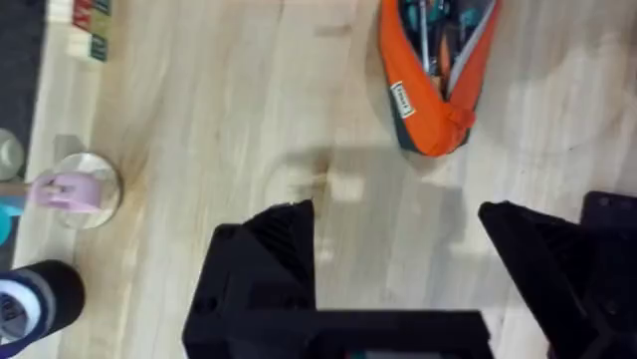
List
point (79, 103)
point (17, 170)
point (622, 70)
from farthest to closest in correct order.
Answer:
point (79, 103) > point (622, 70) > point (17, 170)

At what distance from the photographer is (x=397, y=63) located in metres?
0.38

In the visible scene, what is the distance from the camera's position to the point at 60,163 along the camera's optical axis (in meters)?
0.48

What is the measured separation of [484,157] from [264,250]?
36.2 centimetres

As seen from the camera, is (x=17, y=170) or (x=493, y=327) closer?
(x=17, y=170)

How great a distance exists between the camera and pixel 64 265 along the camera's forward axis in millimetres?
483

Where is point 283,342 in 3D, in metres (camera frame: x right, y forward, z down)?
(-0.008, 0.095, 0.042)

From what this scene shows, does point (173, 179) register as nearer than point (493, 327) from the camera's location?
No

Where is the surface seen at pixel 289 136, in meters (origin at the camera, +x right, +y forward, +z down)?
(-0.033, 0.447, -0.058)

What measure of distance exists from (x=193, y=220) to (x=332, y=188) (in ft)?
0.60

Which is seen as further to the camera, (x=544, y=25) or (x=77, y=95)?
(x=77, y=95)

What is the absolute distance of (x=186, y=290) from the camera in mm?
468

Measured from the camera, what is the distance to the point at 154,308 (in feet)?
1.55

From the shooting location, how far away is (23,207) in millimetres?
399

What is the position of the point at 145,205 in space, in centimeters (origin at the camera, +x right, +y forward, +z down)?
(-22.2, 47.3, 3.0)

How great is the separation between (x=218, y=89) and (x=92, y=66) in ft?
0.58

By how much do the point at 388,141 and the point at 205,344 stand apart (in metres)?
0.36

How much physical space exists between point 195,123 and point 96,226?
190 mm

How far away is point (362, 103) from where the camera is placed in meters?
0.43

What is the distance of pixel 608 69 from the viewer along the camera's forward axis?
401 mm

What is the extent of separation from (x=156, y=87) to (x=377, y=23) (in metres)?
0.29

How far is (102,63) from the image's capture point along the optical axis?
0.48 meters

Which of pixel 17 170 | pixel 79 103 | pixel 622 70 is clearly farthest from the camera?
pixel 79 103
